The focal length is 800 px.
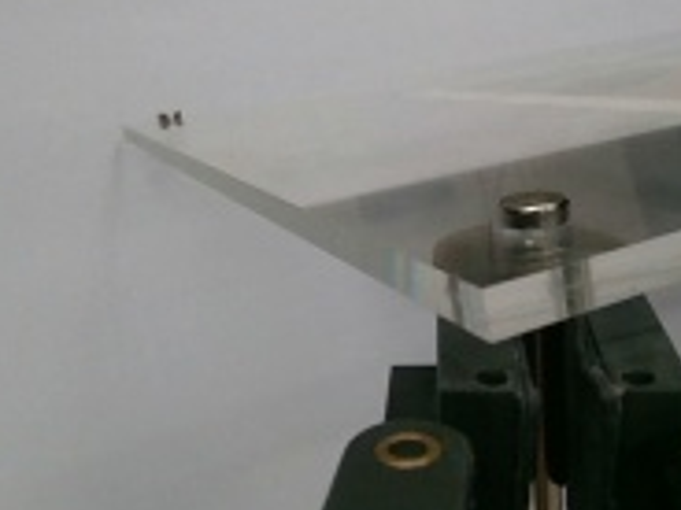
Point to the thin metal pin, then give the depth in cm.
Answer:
[534,212], 9.8 cm

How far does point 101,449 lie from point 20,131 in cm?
14.5

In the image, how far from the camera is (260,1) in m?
0.382

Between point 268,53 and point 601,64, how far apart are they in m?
0.142

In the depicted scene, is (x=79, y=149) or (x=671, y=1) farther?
(x=671, y=1)

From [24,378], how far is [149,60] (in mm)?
167

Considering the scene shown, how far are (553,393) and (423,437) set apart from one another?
0.024m

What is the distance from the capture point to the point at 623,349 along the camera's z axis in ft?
0.266

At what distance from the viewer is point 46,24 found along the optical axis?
0.355 meters

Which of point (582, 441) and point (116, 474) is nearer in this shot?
point (582, 441)

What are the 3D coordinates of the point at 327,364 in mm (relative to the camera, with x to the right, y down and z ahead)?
(-3, 28, 208)

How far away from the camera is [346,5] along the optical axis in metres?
0.381

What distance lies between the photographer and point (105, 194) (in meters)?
0.264

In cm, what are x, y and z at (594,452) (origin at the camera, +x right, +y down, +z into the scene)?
(2.6, 2.0, 7.8)

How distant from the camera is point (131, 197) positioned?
263mm

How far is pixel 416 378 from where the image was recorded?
0.090m

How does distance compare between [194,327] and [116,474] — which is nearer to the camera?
[116,474]

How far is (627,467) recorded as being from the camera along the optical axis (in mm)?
74
